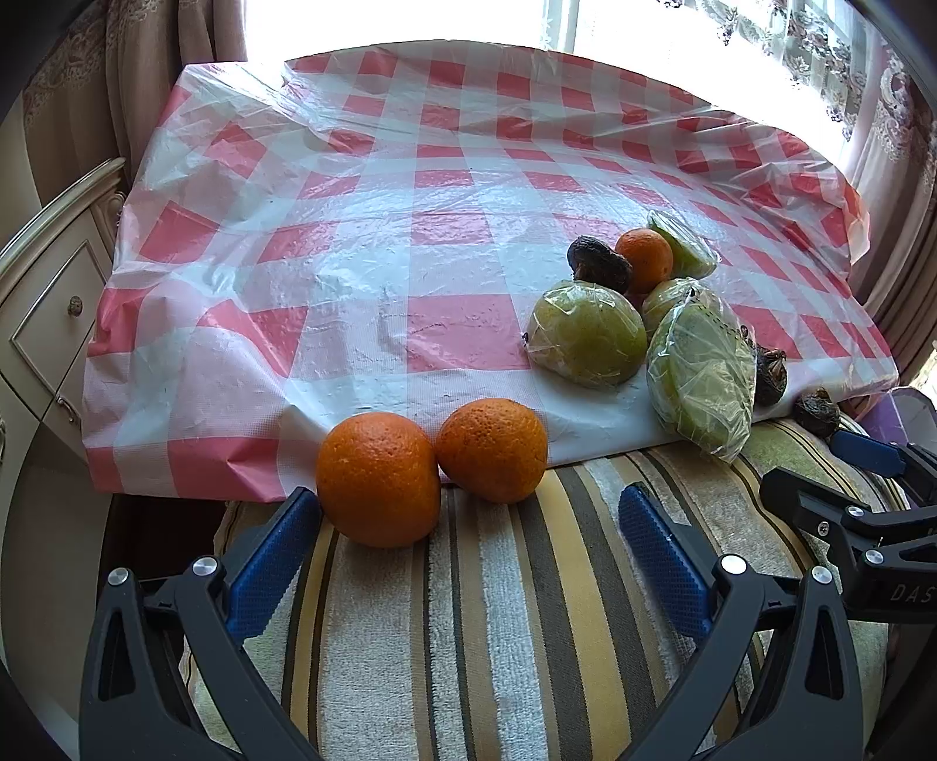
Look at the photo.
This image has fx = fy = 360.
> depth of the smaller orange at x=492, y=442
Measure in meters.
Roughly 0.106 meters.
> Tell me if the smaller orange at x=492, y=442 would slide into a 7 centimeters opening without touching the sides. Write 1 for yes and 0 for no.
1
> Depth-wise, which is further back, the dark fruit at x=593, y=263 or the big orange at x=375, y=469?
The dark fruit.
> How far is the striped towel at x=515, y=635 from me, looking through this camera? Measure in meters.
Roughly 0.082 meters.
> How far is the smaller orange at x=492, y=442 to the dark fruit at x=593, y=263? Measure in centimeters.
Roughly 12.1 centimeters.
